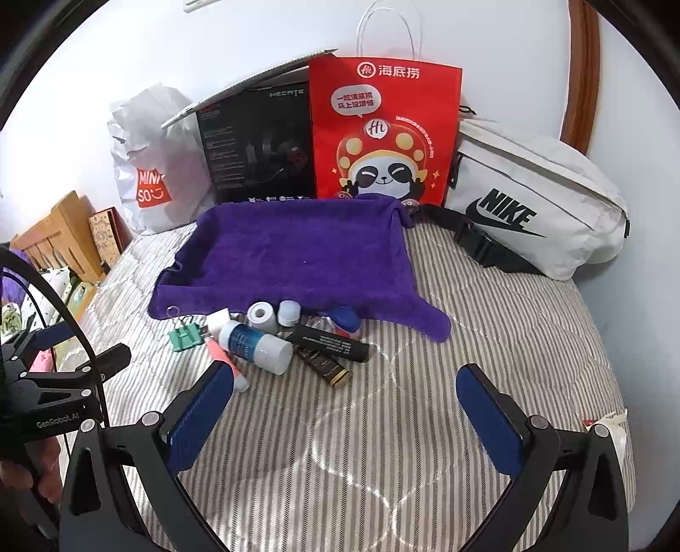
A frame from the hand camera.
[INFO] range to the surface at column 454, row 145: 14.1 in
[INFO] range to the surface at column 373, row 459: 7.6 in
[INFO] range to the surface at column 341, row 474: 7.3 in
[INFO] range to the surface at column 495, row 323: 11.3 in
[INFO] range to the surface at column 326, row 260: 14.2 in
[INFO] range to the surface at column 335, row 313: 10.6 in
